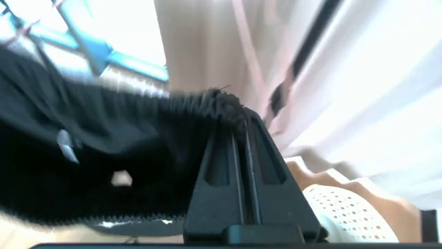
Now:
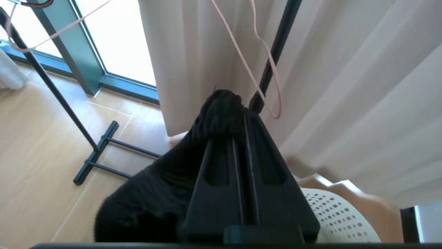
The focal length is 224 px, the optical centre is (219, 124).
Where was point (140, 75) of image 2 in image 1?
[149, 56]
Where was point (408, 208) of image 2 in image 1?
[429, 210]
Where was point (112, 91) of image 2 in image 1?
[120, 70]
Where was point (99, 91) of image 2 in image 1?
[106, 70]
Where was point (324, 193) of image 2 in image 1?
[340, 191]
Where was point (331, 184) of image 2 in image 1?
[347, 181]
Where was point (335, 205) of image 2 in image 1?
[351, 204]
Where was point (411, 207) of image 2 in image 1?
[433, 210]
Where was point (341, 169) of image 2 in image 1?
[361, 165]
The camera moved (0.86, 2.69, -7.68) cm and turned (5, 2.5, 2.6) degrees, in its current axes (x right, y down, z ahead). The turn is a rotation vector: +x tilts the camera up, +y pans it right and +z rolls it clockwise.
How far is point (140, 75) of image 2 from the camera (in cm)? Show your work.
In image 1: (149, 56)
Lens distortion: small
With the camera's turn undone = (149, 56) rotated by (-5, -2.5, -2.6) degrees = (137, 79)
Parallax in y = 79 − 75 = 4 px, too small to triangulate
Depth by eye ≈ 143.6 cm
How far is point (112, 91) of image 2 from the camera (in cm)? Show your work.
In image 1: (120, 70)
Lens distortion: small
With the camera's turn undone = (120, 70) rotated by (-5, -2.5, -2.6) degrees = (108, 94)
Parallax in x = 108 − 112 = -4 px, too small to triangulate
Depth by eye ≈ 149.0 cm
